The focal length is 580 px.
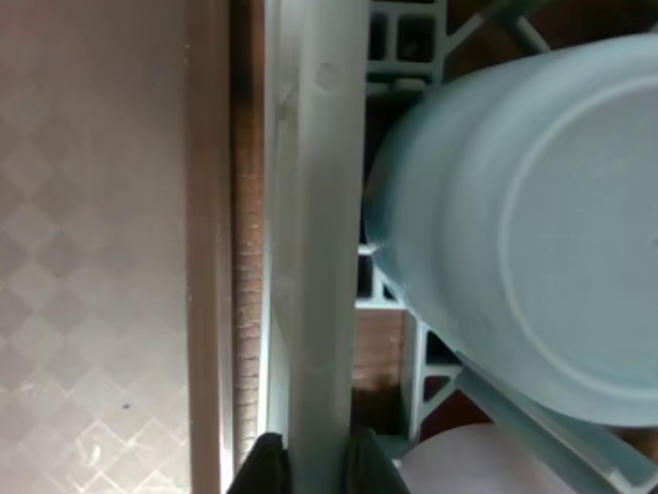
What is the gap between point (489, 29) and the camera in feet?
0.562

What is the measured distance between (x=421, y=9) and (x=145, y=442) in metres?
0.153

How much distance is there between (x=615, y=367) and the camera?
0.084 metres

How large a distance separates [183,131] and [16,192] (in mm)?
53

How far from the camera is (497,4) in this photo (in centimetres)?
16.6

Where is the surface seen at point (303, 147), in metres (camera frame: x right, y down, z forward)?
(-0.004, -0.013, 0.079)

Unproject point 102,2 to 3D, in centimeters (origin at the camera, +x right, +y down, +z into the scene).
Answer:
(-6.6, -7.1, 16.8)

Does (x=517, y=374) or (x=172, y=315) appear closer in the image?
(x=517, y=374)

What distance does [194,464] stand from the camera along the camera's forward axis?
18.3 cm

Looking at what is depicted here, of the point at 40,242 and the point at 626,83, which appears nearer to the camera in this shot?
the point at 626,83

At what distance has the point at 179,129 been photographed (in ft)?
0.570

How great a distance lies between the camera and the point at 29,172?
170 mm

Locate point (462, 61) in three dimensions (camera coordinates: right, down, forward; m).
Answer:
(0.038, -0.053, 0.170)

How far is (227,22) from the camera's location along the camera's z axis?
17.2cm

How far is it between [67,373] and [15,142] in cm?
7.2

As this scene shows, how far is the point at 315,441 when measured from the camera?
8.1 centimetres

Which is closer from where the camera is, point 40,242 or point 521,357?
point 521,357

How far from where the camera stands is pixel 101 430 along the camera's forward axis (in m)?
0.179

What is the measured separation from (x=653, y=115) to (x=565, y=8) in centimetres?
11.6

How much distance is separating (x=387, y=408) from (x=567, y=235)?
0.108m

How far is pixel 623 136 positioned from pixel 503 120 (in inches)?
0.63
